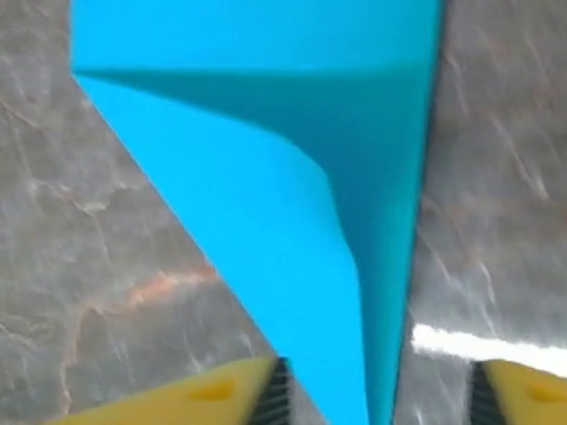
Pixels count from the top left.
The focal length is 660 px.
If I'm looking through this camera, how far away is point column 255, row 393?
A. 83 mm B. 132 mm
A
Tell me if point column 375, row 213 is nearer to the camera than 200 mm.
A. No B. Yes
B
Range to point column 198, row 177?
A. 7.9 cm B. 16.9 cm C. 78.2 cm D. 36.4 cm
B
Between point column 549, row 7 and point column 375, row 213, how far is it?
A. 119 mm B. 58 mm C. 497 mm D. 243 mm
B
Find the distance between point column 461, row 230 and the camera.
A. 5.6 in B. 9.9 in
A
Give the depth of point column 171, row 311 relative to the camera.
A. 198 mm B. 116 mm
A
